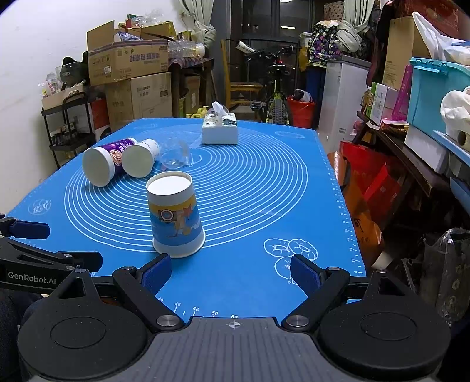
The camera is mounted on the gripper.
Hey, how wide's the paper cup at (x=178, y=232)? (in mm) 54
depth check: the tissue box at (x=219, y=130) vs the paper cup at (x=178, y=232), which is farther tissue box
How long is the paper cup at (x=178, y=232) at its longest point? (in mm) 100
Camera distance of the bicycle? (in mm) 882
